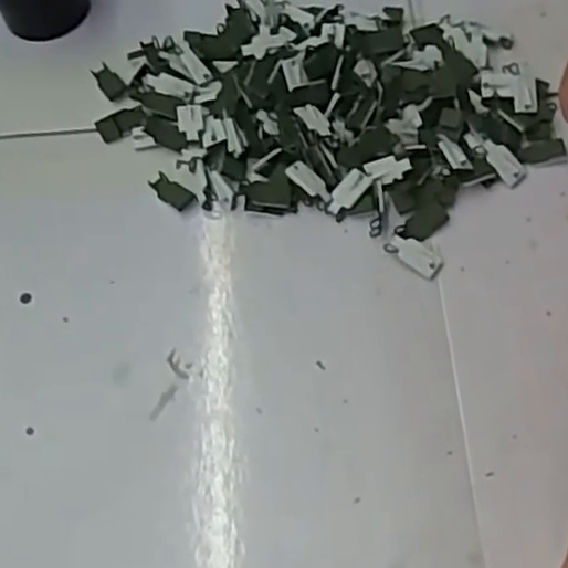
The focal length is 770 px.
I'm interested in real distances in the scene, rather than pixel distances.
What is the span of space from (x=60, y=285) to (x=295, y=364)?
0.222 ft

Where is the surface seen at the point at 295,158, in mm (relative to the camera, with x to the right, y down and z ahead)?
(3, -34, 210)

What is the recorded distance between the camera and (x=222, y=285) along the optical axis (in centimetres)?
20.3

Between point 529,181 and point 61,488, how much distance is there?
144mm

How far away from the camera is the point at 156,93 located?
0.228 m

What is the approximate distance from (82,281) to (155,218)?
1.03 inches

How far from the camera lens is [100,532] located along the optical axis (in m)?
0.175

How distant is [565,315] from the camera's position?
0.190 metres

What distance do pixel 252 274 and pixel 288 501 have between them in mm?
61

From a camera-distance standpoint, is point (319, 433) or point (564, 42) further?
point (564, 42)

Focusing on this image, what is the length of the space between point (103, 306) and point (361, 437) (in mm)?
76

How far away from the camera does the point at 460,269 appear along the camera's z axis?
0.199m

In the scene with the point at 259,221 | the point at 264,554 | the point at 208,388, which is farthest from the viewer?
the point at 259,221

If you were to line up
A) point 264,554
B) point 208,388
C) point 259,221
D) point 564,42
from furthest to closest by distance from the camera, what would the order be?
point 564,42, point 259,221, point 208,388, point 264,554

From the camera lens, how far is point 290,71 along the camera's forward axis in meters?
0.217

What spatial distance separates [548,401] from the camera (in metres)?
0.180

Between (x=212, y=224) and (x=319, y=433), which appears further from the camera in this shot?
(x=212, y=224)

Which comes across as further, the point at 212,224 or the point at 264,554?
the point at 212,224

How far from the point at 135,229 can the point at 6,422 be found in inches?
2.38

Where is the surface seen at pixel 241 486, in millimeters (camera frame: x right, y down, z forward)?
(-10, 46, 176)

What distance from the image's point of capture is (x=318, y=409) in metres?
0.184

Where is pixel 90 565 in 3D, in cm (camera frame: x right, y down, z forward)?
(-4.2, 6.1, 17.1)

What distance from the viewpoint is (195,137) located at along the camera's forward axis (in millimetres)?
218
